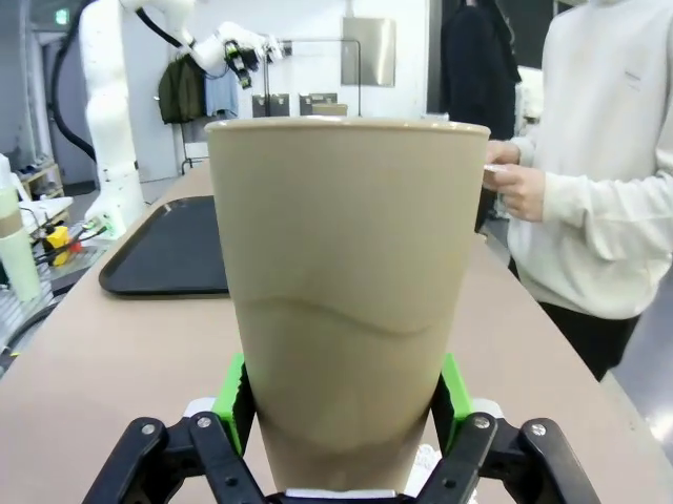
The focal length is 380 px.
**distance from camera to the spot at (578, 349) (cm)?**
58.2 centimeters

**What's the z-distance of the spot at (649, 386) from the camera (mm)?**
1324 millimeters

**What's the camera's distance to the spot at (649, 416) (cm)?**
117.1 centimeters

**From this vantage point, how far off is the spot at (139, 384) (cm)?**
29.3 centimeters

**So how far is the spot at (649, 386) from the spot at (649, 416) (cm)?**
21.4 centimeters

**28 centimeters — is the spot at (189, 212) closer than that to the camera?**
No

